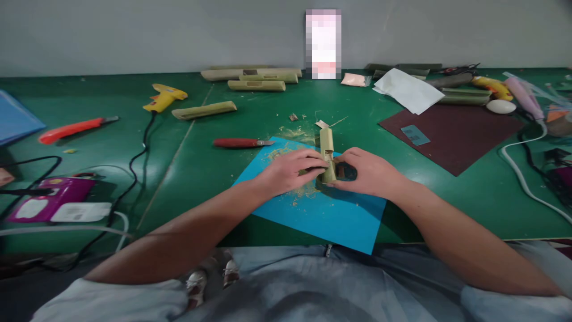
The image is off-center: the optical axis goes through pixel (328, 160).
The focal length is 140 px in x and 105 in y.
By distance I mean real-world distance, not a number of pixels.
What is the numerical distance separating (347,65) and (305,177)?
48.9 cm

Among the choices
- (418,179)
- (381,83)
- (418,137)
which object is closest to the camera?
(418,179)

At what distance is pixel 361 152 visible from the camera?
0.26m

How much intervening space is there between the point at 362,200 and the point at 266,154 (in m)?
0.24

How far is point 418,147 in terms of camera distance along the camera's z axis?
32.8 cm

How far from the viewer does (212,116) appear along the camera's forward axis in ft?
1.22

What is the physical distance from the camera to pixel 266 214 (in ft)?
0.85

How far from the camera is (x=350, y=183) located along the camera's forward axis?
0.23m

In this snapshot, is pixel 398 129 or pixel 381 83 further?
pixel 381 83

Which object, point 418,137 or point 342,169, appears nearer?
point 342,169

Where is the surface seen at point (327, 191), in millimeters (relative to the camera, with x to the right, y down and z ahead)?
(-2, 81, 281)

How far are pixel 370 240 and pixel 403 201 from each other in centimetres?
11.1

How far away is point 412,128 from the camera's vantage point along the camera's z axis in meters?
0.35

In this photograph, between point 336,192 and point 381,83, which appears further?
point 381,83

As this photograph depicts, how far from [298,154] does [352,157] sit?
0.09 metres

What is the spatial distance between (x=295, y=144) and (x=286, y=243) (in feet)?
1.16

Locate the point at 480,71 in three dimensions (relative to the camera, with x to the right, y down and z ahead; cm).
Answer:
(46.7, -36.2, 43.3)

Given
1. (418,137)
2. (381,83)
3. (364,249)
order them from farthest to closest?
1. (381,83)
2. (418,137)
3. (364,249)

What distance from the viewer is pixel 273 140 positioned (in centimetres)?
33.4

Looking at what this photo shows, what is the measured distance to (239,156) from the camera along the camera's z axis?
12.44 inches

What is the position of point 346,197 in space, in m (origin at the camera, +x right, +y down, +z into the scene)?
(0.036, 0.096, 0.274)

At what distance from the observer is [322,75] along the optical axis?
0.48 meters

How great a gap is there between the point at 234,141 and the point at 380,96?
0.41m
